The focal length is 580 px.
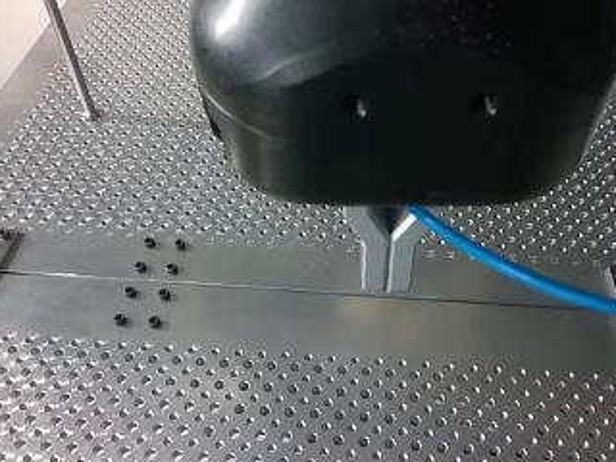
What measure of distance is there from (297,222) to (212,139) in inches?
6.66

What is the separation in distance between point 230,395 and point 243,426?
3.1cm

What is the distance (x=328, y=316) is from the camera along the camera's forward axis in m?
0.524

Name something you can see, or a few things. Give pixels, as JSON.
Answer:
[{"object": "cable", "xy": [545, 283]}]

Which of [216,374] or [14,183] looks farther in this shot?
[14,183]

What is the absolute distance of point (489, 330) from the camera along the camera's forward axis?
0.509 m

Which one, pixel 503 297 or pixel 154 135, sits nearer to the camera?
pixel 503 297

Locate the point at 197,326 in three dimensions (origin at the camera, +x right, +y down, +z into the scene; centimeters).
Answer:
(-9.7, 8.4, 52.1)

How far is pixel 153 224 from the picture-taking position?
1.983ft

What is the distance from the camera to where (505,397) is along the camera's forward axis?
46.5cm

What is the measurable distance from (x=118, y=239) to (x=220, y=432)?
0.234m

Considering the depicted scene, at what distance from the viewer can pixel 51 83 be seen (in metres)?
0.771

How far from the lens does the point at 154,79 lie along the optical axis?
30.51 inches

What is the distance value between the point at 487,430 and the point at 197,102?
51.1 cm

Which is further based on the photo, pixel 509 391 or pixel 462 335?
pixel 462 335

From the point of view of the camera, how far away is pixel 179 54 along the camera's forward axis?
81.4 centimetres

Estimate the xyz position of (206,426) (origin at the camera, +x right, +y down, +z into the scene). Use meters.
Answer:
(-0.079, 0.153, 0.459)

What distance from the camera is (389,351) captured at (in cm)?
49.7
